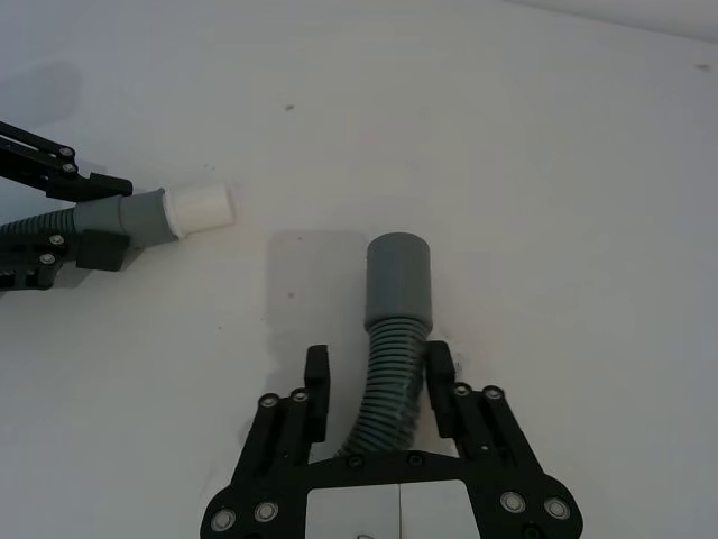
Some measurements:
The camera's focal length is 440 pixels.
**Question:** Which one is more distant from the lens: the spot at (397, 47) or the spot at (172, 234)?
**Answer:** spot at (397, 47)

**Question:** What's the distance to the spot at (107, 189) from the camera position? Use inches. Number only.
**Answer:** 7.5

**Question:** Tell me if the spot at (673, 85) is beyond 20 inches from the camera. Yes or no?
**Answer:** No.

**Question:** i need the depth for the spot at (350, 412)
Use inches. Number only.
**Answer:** 6.6

